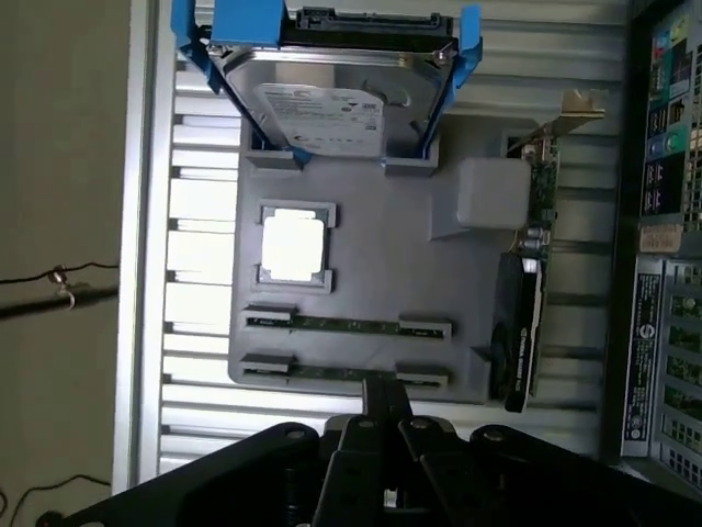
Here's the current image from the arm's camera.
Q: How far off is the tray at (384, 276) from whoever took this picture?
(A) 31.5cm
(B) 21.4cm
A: (A) 31.5cm
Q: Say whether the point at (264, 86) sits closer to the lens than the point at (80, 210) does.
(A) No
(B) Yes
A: (B) Yes
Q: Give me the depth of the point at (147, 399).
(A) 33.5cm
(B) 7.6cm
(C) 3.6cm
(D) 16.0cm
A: (A) 33.5cm
